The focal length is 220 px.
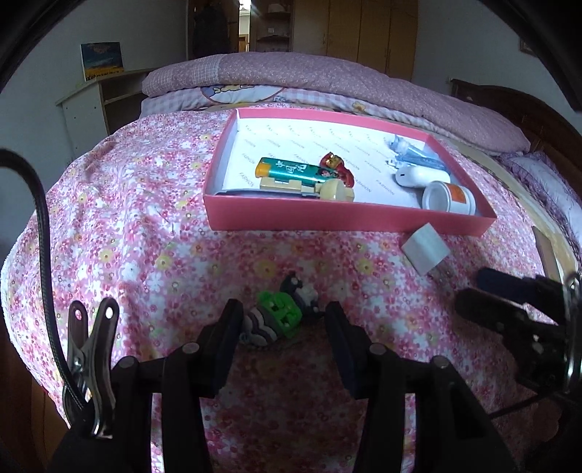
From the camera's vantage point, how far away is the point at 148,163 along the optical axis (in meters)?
0.192

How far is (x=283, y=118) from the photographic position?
24.2cm

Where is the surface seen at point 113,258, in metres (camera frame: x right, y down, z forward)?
(-0.126, 0.007, 0.133)

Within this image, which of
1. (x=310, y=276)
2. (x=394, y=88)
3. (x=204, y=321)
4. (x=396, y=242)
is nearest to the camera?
(x=204, y=321)

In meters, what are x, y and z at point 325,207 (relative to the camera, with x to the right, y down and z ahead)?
(0.028, -0.026, 0.139)

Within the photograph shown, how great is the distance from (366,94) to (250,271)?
30.25 inches

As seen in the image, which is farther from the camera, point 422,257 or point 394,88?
point 394,88

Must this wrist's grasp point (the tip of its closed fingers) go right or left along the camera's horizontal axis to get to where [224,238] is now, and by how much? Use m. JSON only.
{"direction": "left", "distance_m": 0.040}

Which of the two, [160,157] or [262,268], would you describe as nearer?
[262,268]

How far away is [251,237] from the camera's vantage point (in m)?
0.156

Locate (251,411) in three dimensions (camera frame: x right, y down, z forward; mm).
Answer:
(-15, 82, 90)

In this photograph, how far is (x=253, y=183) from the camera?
0.606 feet

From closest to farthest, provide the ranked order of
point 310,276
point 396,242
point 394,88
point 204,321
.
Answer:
point 204,321, point 310,276, point 396,242, point 394,88

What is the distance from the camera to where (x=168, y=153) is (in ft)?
0.679

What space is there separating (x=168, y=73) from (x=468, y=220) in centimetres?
88.7

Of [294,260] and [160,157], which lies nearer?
[294,260]

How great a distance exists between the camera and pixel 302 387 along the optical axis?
100mm

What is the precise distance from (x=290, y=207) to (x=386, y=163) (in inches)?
6.53

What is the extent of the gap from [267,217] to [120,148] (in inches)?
12.85

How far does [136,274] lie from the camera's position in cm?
11.6

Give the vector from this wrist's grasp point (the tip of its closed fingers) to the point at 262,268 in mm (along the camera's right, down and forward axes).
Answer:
(-12, -22, 11)

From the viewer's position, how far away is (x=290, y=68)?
0.548m

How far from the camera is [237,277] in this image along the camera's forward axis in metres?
0.137

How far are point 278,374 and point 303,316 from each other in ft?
0.114

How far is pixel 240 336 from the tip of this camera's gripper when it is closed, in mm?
33

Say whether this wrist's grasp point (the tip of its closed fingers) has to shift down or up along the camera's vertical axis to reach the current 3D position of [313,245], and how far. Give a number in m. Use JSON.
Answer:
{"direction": "up", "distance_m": 0.037}

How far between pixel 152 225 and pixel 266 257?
0.290 ft
